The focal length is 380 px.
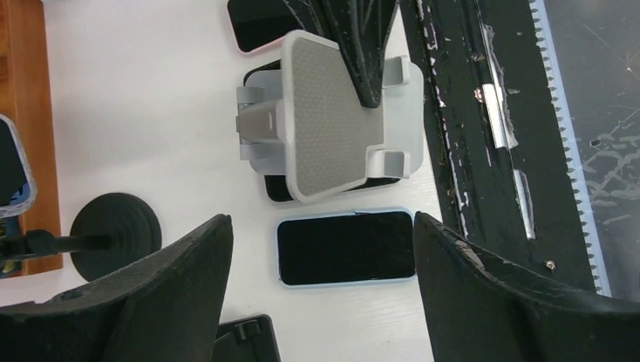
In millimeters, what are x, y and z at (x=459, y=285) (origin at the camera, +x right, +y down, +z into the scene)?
(35, 26, 94)

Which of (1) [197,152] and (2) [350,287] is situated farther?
(1) [197,152]

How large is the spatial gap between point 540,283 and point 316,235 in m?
0.330

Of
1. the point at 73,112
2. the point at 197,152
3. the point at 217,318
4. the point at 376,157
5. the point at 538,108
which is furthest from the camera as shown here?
the point at 73,112

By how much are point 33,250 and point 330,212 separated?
0.874 ft

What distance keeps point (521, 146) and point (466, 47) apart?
0.121 metres

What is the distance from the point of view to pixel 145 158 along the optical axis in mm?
454

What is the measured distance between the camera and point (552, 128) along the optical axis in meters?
0.382

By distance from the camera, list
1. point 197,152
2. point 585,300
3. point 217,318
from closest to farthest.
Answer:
point 585,300, point 217,318, point 197,152

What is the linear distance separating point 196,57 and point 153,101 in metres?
0.076

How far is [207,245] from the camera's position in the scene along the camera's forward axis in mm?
114

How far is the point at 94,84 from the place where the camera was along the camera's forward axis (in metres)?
0.472

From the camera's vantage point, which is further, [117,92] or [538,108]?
[117,92]

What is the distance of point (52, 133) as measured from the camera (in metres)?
0.476

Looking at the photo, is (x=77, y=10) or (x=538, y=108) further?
(x=77, y=10)

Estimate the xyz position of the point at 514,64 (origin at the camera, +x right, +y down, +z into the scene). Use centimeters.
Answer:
(20.6, -12.3, 39.1)

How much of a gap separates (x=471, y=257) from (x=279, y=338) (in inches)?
14.33

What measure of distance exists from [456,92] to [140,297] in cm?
39.2

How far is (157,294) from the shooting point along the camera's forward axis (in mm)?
81

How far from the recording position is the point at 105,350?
6.3 centimetres

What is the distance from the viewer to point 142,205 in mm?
444

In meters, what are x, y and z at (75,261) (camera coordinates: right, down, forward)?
(-0.286, 0.094, 0.443)

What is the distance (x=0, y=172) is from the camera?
0.234 meters
